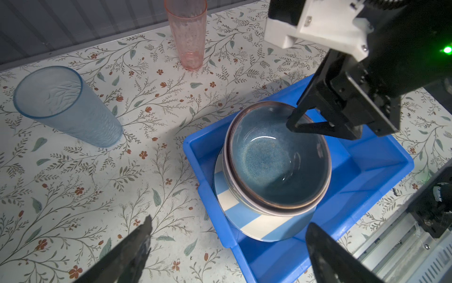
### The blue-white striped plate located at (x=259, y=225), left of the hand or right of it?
right

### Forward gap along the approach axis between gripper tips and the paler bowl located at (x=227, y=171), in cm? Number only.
10.4

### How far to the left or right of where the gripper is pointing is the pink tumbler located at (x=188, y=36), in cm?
7.5 to the left

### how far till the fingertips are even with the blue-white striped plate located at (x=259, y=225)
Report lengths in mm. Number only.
124

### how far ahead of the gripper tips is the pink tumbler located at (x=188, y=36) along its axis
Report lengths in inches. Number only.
13.0

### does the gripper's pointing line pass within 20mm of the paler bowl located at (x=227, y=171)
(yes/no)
No.

